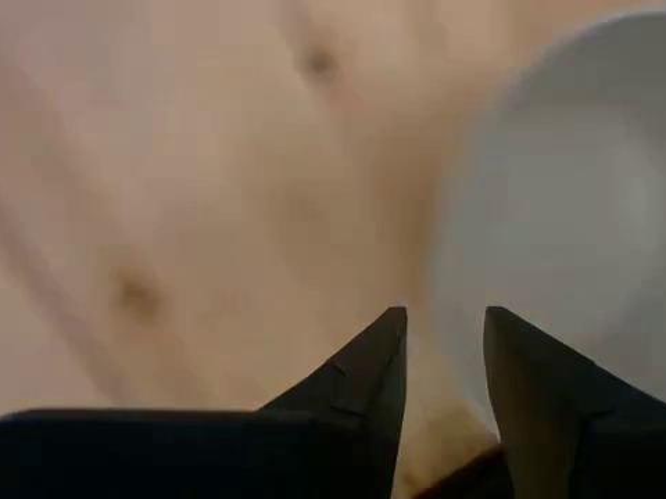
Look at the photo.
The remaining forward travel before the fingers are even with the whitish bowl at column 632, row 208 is 13 cm.
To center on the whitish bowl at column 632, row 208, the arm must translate right.
